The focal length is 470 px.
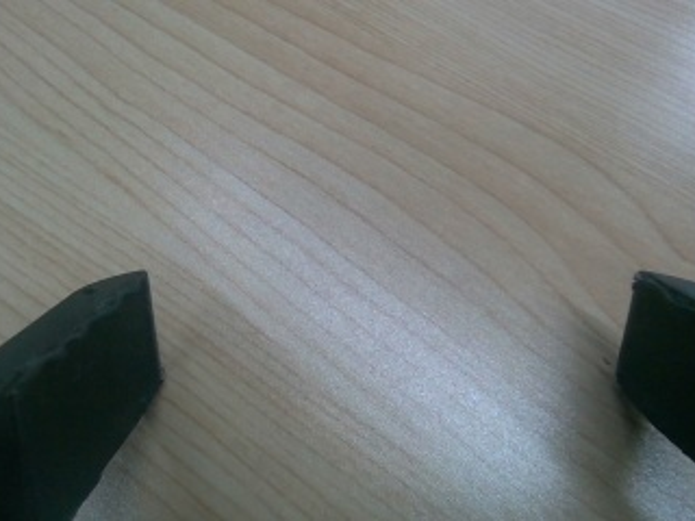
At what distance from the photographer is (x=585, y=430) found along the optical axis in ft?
0.30

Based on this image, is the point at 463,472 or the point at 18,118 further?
the point at 18,118

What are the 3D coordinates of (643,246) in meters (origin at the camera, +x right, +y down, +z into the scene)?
(0.069, -0.003, 0.110)

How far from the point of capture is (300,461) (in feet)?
0.30

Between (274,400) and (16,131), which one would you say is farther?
(16,131)

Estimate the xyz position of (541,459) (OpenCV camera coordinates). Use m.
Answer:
(0.037, 0.038, 0.090)

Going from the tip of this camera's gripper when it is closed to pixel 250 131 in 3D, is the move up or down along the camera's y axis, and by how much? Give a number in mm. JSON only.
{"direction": "up", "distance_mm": 41}

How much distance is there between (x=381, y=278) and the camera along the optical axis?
10.6 cm

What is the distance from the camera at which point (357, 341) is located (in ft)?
0.33

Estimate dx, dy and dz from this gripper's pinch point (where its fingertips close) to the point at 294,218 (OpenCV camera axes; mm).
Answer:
(-21, -17, 1)

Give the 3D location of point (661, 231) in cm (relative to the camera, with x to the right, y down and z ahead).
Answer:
(7.4, -0.7, 11.2)

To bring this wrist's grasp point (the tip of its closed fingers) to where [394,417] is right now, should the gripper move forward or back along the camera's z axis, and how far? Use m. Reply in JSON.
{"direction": "back", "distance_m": 0.019}

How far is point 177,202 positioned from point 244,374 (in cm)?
4.6

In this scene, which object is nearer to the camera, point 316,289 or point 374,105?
point 316,289

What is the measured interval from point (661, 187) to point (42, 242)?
0.495 ft

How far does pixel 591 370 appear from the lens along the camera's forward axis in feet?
0.32

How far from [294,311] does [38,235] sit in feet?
0.21

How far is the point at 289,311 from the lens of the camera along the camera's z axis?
0.338ft

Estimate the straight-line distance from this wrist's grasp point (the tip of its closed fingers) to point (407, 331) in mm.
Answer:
15

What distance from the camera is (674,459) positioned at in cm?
9.0

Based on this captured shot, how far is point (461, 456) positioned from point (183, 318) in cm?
6.4

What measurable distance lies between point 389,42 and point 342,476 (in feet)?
0.39

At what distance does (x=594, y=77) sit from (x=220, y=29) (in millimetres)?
110

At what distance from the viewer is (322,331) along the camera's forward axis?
10.1 centimetres

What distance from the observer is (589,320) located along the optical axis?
102mm
